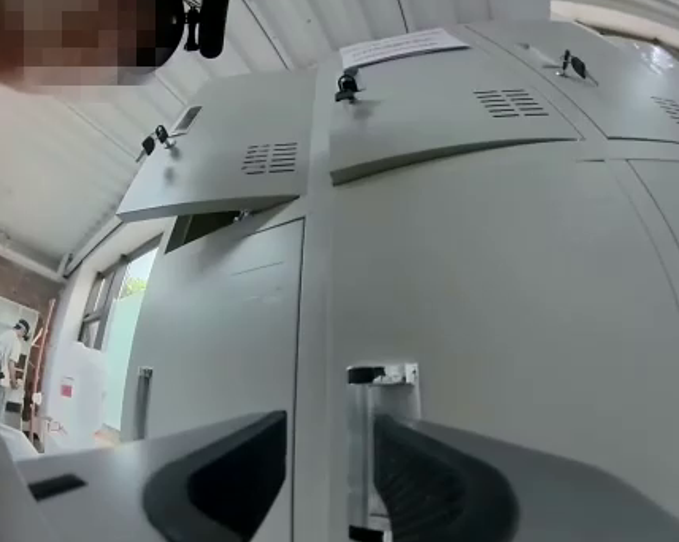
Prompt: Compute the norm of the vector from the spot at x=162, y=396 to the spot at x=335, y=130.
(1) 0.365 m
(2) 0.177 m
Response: (1)

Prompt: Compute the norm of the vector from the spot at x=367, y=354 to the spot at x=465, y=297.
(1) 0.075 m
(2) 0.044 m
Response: (1)

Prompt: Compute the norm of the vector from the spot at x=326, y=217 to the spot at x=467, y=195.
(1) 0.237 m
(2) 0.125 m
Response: (2)

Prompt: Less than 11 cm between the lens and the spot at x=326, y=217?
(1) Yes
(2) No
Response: (2)

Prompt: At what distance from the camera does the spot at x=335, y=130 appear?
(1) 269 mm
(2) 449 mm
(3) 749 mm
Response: (1)

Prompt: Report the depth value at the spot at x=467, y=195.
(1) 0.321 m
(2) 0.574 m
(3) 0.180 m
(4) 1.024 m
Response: (3)

